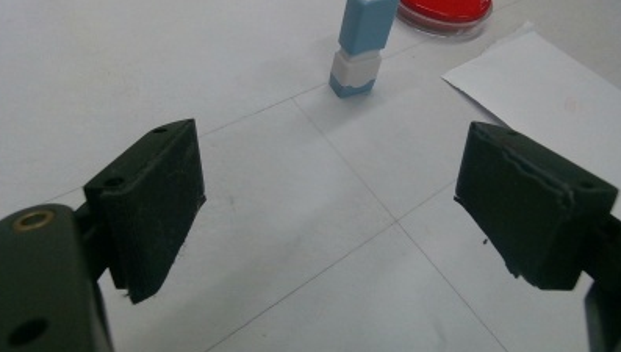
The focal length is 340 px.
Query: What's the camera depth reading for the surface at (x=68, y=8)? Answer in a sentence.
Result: The depth of the surface at (x=68, y=8) is 21.2 cm.
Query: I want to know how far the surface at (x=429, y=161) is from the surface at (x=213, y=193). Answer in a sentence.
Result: The distance separating the surface at (x=429, y=161) and the surface at (x=213, y=193) is roughly 11.2 cm.
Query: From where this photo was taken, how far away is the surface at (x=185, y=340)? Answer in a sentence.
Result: The surface at (x=185, y=340) is at a depth of 12.3 cm.
